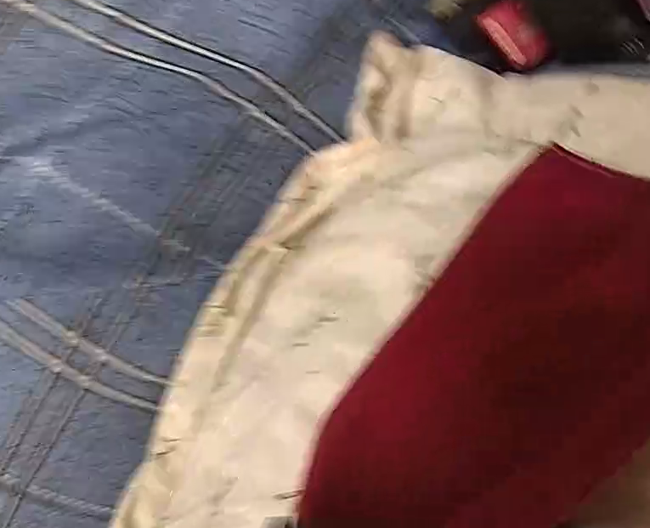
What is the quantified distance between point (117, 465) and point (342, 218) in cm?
16.5

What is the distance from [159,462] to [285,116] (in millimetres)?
175

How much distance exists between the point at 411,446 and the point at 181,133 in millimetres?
168

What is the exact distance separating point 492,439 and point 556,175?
83mm

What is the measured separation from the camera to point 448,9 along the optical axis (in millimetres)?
244

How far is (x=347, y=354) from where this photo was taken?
17.7 centimetres

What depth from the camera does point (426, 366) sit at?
13.8 cm

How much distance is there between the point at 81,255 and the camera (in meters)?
0.214

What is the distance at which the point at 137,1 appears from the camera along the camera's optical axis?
210 mm

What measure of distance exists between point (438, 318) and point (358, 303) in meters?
0.047

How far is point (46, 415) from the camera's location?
0.718 feet

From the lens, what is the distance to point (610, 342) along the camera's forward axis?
0.110 m

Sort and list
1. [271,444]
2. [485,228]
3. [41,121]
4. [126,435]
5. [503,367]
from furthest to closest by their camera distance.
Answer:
1. [126,435]
2. [41,121]
3. [271,444]
4. [485,228]
5. [503,367]

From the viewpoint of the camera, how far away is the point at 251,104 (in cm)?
23.5

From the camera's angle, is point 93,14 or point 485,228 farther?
point 93,14

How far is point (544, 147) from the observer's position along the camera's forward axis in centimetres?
16.3

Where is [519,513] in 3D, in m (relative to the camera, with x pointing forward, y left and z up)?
(0.097, -0.041, -0.052)

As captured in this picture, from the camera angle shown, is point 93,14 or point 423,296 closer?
point 423,296

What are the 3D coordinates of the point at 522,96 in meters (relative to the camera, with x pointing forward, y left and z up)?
(0.196, -0.076, 0.072)

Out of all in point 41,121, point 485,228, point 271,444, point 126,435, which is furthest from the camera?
point 126,435

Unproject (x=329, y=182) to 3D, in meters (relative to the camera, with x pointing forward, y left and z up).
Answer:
(0.243, -0.001, 0.038)

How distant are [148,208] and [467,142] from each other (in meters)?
0.136

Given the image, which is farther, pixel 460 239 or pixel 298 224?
pixel 298 224
